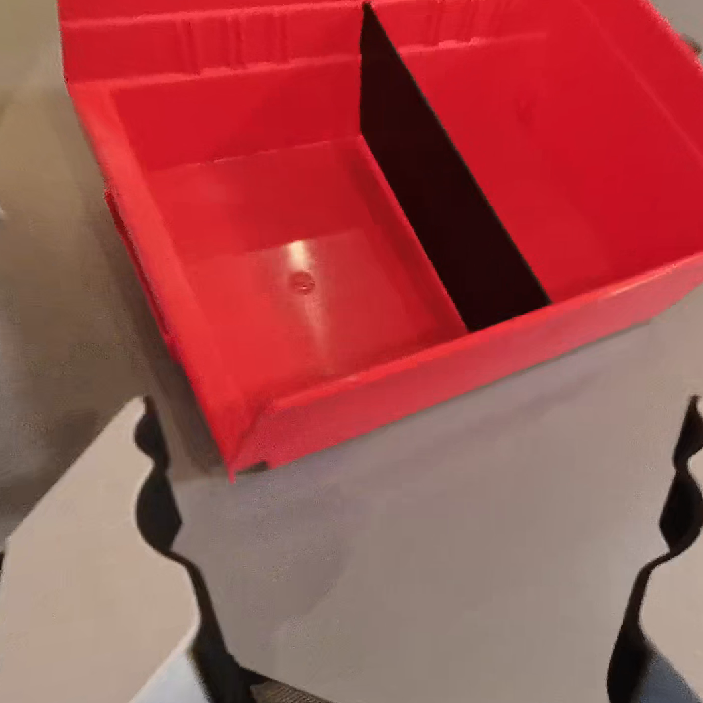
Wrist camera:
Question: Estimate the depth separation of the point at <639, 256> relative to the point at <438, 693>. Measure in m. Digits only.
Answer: 0.116

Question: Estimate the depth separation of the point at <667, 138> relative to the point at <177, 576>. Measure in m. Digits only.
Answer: 0.230

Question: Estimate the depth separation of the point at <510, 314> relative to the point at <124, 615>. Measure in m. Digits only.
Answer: 0.190

